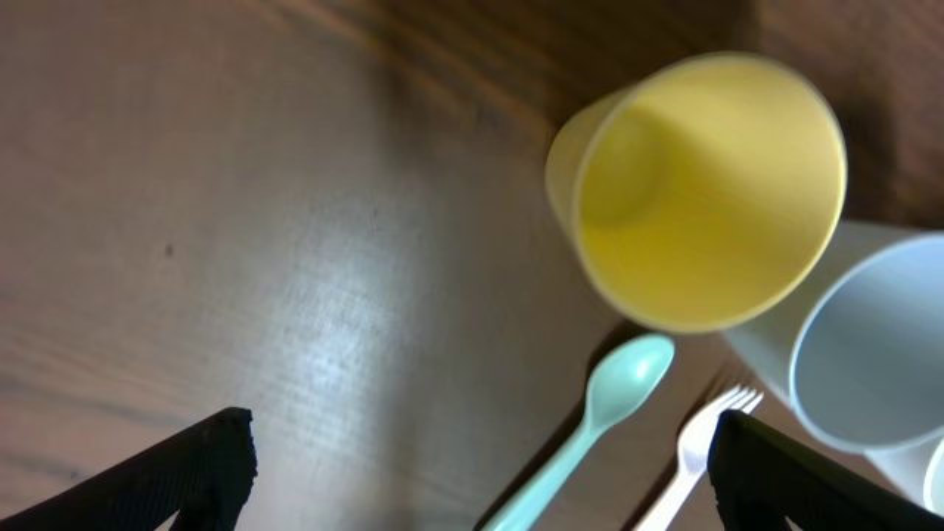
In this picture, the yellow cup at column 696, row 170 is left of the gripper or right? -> Right, I think.
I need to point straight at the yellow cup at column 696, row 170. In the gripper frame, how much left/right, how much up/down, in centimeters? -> Move 8.8 centimeters right and 2.4 centimeters up.
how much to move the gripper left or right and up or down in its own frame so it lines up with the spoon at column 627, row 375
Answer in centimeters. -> Shift 7.5 centimeters right and 7.8 centimeters down.
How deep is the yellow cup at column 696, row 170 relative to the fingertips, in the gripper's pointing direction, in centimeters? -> The yellow cup at column 696, row 170 is 11.5 centimeters ahead.
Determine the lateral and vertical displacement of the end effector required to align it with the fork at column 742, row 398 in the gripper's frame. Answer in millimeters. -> Go 142 millimeters right and 102 millimeters down.
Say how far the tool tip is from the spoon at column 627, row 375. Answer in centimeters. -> Around 15.9 centimeters to the spoon at column 627, row 375.
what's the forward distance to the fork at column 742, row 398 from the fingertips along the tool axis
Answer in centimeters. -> 12.6 centimeters or so.
